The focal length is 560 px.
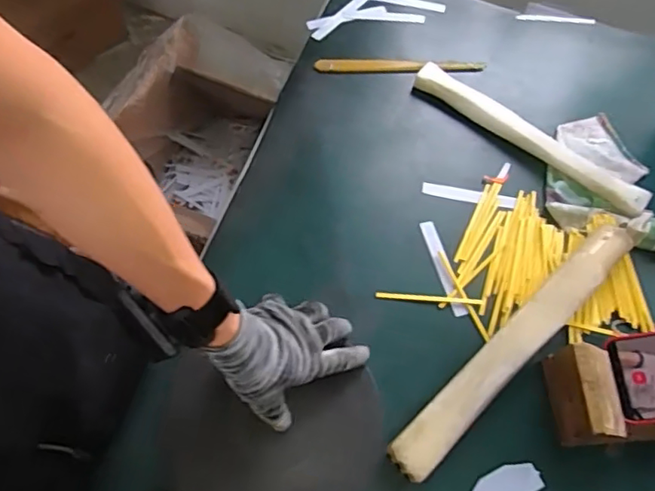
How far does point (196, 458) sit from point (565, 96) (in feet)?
1.98

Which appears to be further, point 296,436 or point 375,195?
point 375,195

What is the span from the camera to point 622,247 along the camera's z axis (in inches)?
23.32

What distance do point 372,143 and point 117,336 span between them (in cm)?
35.5

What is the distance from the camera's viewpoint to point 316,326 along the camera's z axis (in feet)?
1.66

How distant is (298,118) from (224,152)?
0.63m

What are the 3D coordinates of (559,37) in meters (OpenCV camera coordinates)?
(0.308, -0.277, 0.749)

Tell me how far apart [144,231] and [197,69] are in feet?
2.71

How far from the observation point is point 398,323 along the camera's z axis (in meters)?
0.57

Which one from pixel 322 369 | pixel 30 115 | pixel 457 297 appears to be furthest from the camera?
pixel 457 297

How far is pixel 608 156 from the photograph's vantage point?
2.229ft

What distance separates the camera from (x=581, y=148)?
682mm

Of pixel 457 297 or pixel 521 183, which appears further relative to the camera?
pixel 521 183

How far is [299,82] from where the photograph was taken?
689 millimetres

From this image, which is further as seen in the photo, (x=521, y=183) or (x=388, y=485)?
(x=521, y=183)

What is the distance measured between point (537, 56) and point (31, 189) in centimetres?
64.5

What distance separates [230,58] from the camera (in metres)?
1.09

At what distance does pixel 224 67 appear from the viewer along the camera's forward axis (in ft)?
3.56

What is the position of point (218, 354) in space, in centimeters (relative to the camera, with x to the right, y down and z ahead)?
(-7.9, 8.0, 41.2)

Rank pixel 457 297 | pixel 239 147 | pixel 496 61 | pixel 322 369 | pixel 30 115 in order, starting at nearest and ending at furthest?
pixel 30 115
pixel 322 369
pixel 457 297
pixel 496 61
pixel 239 147

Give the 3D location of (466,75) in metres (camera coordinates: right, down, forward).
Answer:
(0.177, -0.217, 0.716)

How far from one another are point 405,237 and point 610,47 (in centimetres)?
43.1

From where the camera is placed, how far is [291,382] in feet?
1.54
